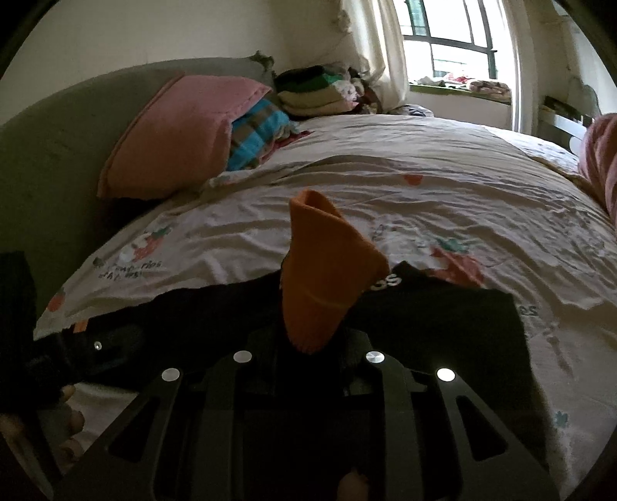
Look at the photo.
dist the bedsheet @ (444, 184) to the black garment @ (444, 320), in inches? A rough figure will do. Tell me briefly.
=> Best guess: 13 inches.
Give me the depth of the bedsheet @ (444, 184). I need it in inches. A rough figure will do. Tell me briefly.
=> Looks like 17 inches.
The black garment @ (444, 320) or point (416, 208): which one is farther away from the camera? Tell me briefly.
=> It would be point (416, 208).
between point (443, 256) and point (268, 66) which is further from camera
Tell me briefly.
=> Point (268, 66).
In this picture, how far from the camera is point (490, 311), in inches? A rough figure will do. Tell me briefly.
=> 8 inches or so.
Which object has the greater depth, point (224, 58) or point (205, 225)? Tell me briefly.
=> Point (224, 58) is more distant.
